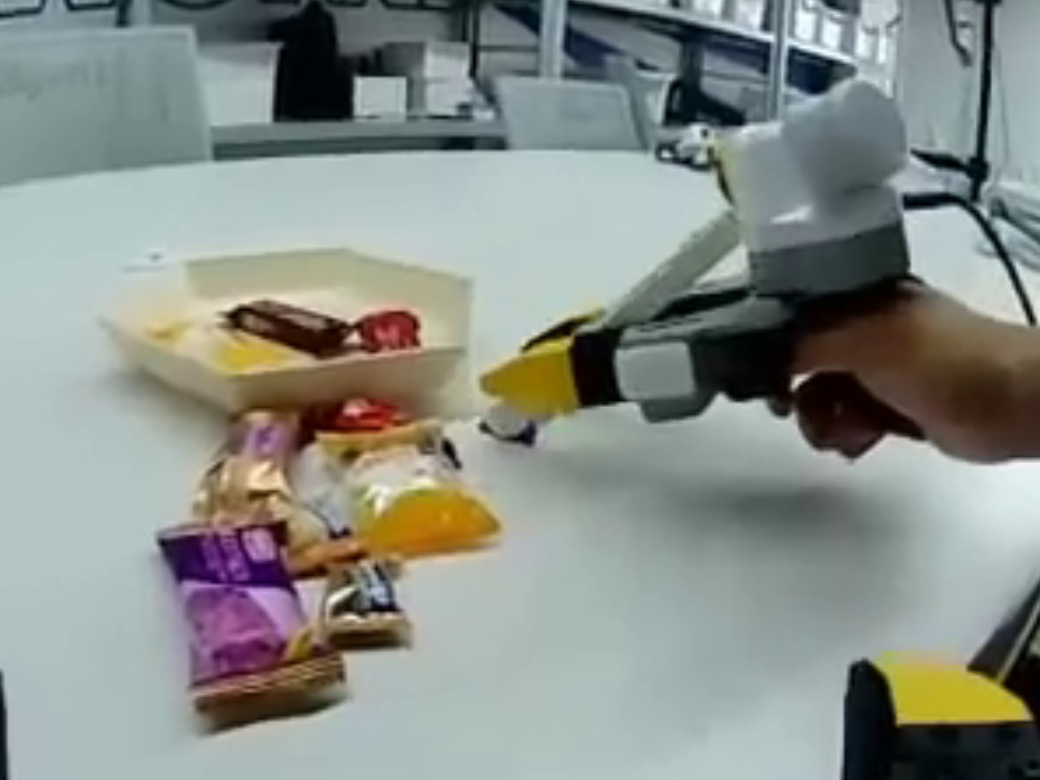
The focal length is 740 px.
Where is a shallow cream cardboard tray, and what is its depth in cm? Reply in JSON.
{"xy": [341, 281], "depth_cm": 50.7}
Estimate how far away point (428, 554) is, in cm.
25.6
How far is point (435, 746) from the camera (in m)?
0.18
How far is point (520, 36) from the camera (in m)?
3.03
